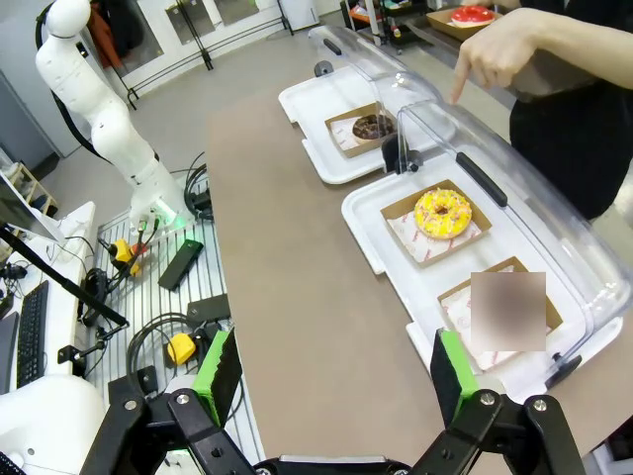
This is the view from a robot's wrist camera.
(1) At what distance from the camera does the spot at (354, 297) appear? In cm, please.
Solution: Depth: 56.2 cm.
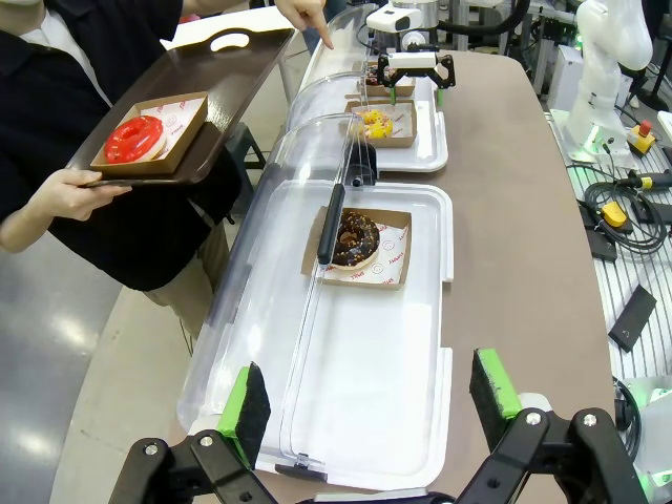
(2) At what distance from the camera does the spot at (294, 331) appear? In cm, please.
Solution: Depth: 50.4 cm.
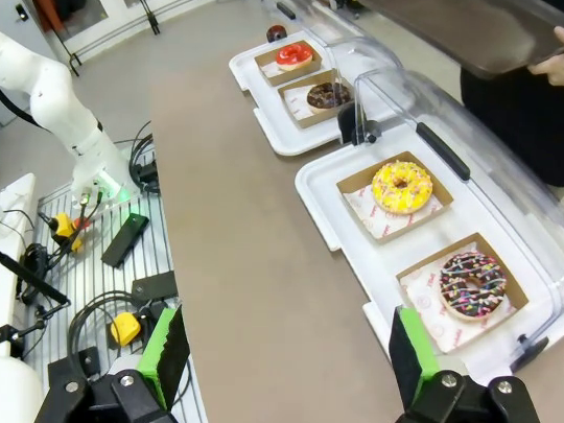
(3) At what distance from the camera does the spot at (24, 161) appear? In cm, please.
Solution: Depth: 275.2 cm.
